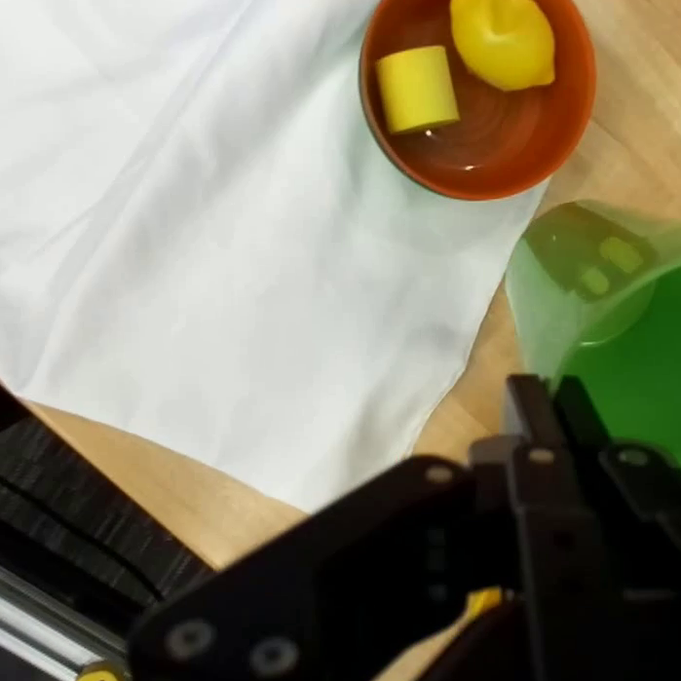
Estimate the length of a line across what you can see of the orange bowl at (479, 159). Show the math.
Real size ≈ 12.3 cm
Opposite edges: (361, 99), (592, 99)
Size in the image = 592 - 361 = 231 px
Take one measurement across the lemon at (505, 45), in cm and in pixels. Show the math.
Real size ≈ 5.2 cm
Opposite edges: (455, 45), (553, 45)
Size in the image = 553 - 455 = 98 px
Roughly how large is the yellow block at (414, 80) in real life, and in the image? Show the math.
Real size ≈ 3.9 cm
Opposite edges: (408, 50), (424, 129)
Size in the image = √((424 - 408)² + (129 - 50)²) = 81 px
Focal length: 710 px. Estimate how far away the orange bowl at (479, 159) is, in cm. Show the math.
Distance from the camera = focal length × real size / size in the image = 710 × 12.3 / 231 = 37.8 cm
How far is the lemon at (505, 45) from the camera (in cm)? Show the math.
Distance from the camera = focal length × real size / size in the image = 710 × 5.2 / 98 = 37.7 cm
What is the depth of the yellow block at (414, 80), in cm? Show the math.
Distance from the camera = focal length × real size / size in the image = 710 × 3.9 / 81 = 34.2 cm
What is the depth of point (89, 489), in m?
1.363
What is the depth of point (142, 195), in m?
0.403
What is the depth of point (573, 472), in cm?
12.4
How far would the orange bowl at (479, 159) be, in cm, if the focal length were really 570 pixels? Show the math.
Distance from the camera = focal length × real size / size in the image = 570 × 12.3 / 231 = 30.4 cm
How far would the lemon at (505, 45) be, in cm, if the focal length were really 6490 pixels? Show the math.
Distance from the camera = focal length × real size / size in the image = 6490 × 5.2 / 98 = 344.4 cm
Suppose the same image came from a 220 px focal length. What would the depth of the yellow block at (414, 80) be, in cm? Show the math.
Distance from the camera = focal length × real size / size in the image = 220 × 3.9 / 81 = 10.6 cm
